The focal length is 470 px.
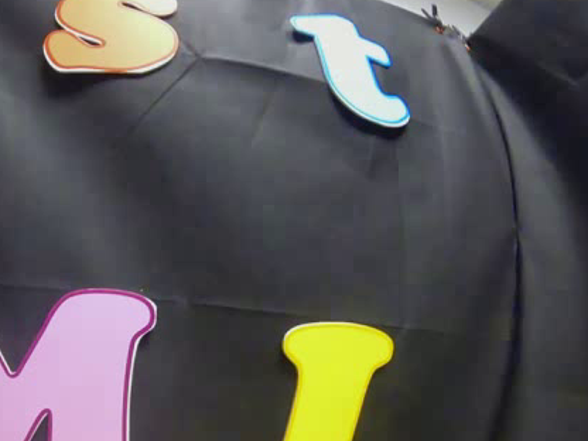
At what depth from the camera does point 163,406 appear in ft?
1.510

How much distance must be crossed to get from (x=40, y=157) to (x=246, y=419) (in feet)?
1.454

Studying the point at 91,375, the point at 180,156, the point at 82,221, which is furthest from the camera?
the point at 180,156

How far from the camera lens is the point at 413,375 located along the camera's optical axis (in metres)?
0.575

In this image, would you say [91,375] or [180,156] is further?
[180,156]

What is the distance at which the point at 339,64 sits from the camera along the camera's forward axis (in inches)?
27.06

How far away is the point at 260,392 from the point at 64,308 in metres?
0.257

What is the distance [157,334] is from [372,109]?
0.486m

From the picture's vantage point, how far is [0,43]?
20.79 inches

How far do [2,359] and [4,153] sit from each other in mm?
297

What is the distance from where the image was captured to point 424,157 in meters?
0.682

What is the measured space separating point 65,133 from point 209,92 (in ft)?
0.657

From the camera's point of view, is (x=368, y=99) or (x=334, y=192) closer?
(x=334, y=192)

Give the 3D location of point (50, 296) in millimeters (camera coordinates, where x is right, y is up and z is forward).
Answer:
(-272, -92, 448)

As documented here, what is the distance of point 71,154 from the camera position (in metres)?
0.512

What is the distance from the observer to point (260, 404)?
1.637ft

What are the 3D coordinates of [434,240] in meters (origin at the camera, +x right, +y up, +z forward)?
(0.207, -0.018, 0.640)

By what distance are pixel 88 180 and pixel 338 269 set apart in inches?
12.94

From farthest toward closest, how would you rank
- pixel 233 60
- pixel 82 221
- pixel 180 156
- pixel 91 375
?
1. pixel 233 60
2. pixel 180 156
3. pixel 82 221
4. pixel 91 375

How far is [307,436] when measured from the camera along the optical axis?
50.5 cm

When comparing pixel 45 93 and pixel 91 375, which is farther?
pixel 45 93

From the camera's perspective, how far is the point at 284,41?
66.7cm

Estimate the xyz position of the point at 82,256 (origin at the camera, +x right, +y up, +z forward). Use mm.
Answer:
(-239, -43, 476)
